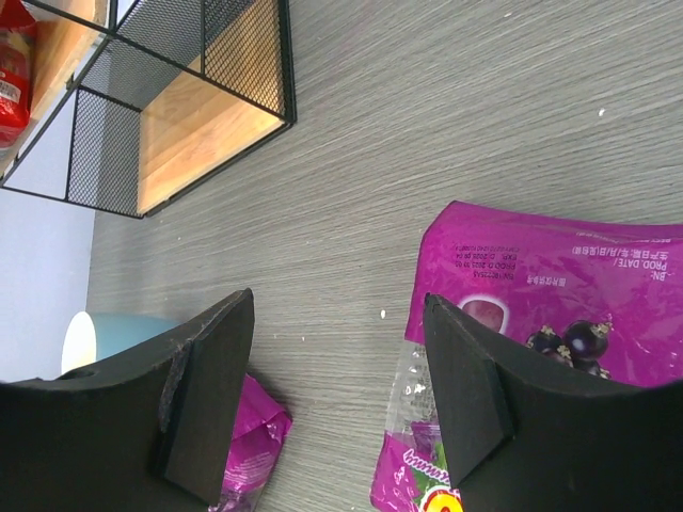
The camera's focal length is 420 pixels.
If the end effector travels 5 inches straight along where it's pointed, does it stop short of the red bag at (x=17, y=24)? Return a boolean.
true
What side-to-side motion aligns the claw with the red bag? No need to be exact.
11 inches left
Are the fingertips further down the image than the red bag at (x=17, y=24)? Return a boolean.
true
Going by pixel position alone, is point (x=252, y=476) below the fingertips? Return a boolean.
true
